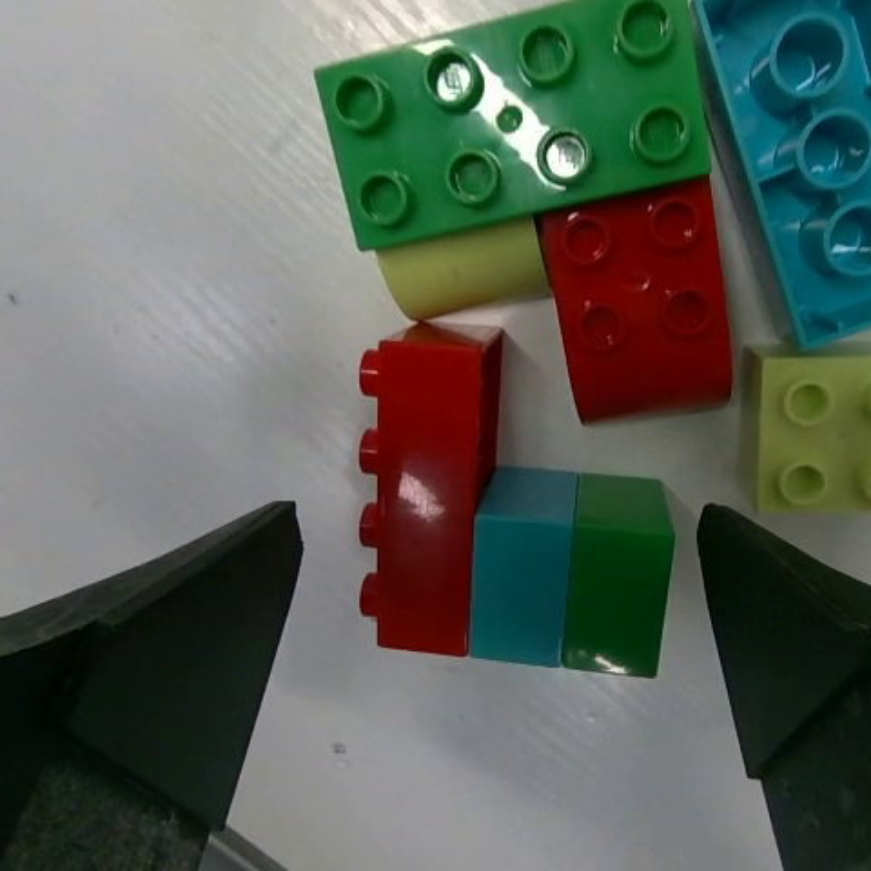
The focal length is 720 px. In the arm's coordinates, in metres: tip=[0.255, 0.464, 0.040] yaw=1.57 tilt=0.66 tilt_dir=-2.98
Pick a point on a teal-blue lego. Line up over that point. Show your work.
Teal-blue lego: pixel (527, 516)
Where the gripper would land: (496, 521)
Error right in the picture ≈ 0.008 m
Error up in the picture ≈ 0.005 m
Picture right, in the arm's axes = (cos(yaw), sin(yaw)) = (cos(1.57), sin(1.57)) = (0.001, 1.000)
Picture up, in the arm's axes = (-sin(yaw), cos(yaw)) = (-1.000, 0.001)
Move = error right · picture right + error up · picture up = 0.008 · (0.001, 1.000) + 0.005 · (-1.000, 0.001) = (-0.005, 0.008) m
Goal = tip + move = (0.255, 0.464) + (-0.005, 0.008) = (0.250, 0.472) m
Distance to move = √((-0.005)² + 0.008²) = 0.009 m
Already lined up (within 0.02 m)? 0.009 < 0.02, so yes
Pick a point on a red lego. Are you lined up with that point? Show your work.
Red lego: pixel (636, 264)
Where the gripper would land: (496, 521)
Error right in the picture ≈ 0.027 m
Error up in the picture ≈ 0.052 m
Picture right, in the arm's axes = (cos(yaw), sin(yaw)) = (cos(1.57), sin(1.57)) = (0.001, 1.000)
Picture up, in the arm's axes = (-sin(yaw), cos(yaw)) = (-1.000, 0.001)
Move = error right · picture right + error up · picture up = 0.027 · (0.001, 1.000) + 0.052 · (-1.000, 0.001) = (-0.052, 0.027) m
Goal = tip + move = (0.255, 0.464) + (-0.052, 0.027) = (0.203, 0.491) m
Distance to move = √((-0.052)² + 0.027²) = 0.059 m
Lined up (within 0.02 m)? 0.059 ≥ 0.02, so no
